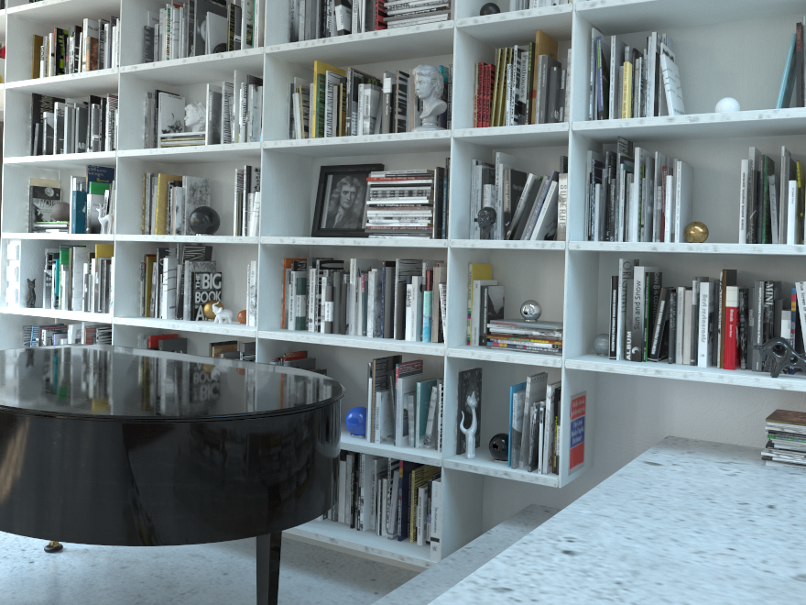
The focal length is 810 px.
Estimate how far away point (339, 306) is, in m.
3.166
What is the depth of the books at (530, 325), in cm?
272.9
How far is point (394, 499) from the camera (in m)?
3.039
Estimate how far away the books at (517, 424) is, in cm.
270.1
